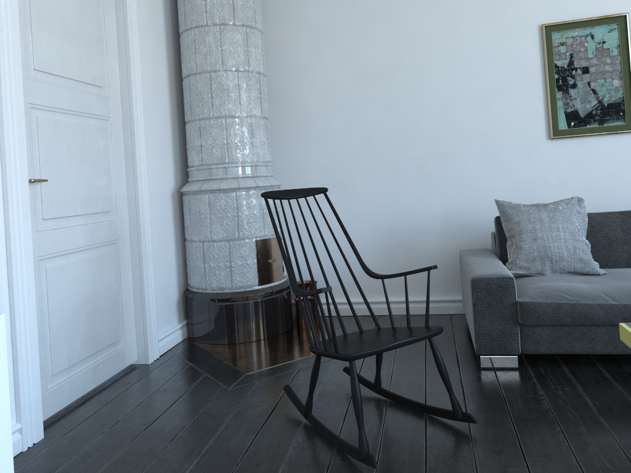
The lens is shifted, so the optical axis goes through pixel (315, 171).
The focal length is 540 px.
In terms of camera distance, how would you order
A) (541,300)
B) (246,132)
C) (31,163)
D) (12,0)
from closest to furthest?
(12,0), (31,163), (541,300), (246,132)

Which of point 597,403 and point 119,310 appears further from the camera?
point 119,310

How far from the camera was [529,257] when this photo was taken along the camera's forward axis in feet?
10.4

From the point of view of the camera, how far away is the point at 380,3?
4.07 m

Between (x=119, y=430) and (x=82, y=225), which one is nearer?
(x=119, y=430)

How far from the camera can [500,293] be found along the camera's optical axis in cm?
279

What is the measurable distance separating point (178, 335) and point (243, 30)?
83.8 inches

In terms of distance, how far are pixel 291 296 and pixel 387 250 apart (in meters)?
0.79

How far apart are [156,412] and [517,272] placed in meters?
2.12

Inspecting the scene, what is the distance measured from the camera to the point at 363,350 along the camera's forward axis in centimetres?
204

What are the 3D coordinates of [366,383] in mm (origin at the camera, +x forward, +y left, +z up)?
(2615, -245, -1020)

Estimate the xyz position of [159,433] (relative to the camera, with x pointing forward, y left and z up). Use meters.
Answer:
(2.33, 0.67, -1.13)

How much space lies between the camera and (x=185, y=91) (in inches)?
150

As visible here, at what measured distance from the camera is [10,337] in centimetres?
226

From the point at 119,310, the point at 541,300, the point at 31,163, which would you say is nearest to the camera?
the point at 31,163

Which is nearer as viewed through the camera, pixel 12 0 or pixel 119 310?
pixel 12 0

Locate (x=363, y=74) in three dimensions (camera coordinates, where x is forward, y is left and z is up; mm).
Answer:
(4090, -365, 736)

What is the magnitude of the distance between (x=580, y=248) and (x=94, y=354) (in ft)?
9.08

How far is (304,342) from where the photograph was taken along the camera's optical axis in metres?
3.49

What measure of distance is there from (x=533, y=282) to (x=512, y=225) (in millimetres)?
405

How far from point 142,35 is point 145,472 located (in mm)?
2545

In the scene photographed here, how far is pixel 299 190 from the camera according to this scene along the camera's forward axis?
9.13ft

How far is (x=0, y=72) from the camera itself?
2.27 meters
